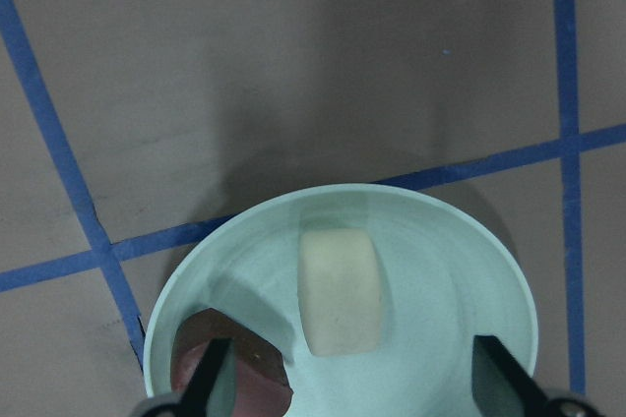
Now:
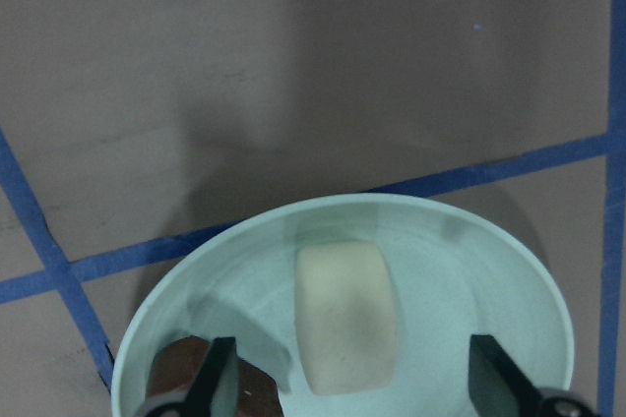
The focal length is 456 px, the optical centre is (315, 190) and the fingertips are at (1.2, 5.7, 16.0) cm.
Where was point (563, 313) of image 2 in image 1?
[527, 294]
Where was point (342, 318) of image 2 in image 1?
[336, 290]
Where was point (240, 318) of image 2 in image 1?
[251, 294]
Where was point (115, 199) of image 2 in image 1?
[152, 190]
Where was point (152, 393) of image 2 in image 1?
[176, 356]
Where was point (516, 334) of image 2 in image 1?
[490, 313]
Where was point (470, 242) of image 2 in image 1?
[447, 231]
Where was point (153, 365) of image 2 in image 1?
[178, 332]
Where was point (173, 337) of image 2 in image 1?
[195, 309]
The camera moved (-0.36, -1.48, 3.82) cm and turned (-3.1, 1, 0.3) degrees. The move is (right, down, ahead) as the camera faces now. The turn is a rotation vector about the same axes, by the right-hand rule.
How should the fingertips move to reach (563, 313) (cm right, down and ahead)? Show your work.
In image 1: (527, 294)
Lens distortion: small
Without the rotation = (527, 294) rotated by (3.1, -1, -0.3) degrees = (516, 267)
Disparity in x = 516 - 563 = -47 px
Pixels from centre = 516 - 315 = 201 px
Depth = (focal length * move right - pixels from centre * move ahead) / disparity = (456 * (-0.36) - 201 * 3.82) / (-47) = (-164.16 - 767.82) / (-47) = -931.98 / (-47) = 19.8 cm
Right of the camera = (x - centre x) * depth / focal length = (563 - 315) * 19.8 / 456 = 10.8 cm
Down from the camera = (y - centre y) * depth / focal length = (313 - 190) * 19.8 / 456 = 5.3 cm
Offset = (right, down, depth) - fingertips = (10.8, 5.3, 19.8) - (1.2, 5.7, 16.0) = (9.6, -0.4, 3.8) cm
Between the fingers? no
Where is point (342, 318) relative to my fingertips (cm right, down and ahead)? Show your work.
In image 1: (336, 290)
Lens distortion: small
Without the rotation = (336, 290) rotated by (3.1, -1, -0.3) degrees = (328, 264)
Disparity in y = 264 - 318 = -54 px
Pixels from centre = 264 - 190 = 74 px
Depth = (focal length * move down - pixels from centre * move ahead) / disparity = (456 * (-1.48) - 74 * 3.82) / (-54) = (-674.88 - 282.68) / (-54) = -957.56 / (-54) = 17.7 cm
Right of the camera = (x - centre x) * depth / focal length = (342 - 315) * 17.7 / 456 = 1.0 cm
Down from the camera = (y - centre y) * depth / focal length = (318 - 190) * 17.7 / 456 = 5.0 cm
Offset = (right, down, depth) - fingertips = (1.0, 5.0, 17.7) - (1.2, 5.7, 16.0) = (-0.2, -0.7, 1.7) cm
Between the fingers? no
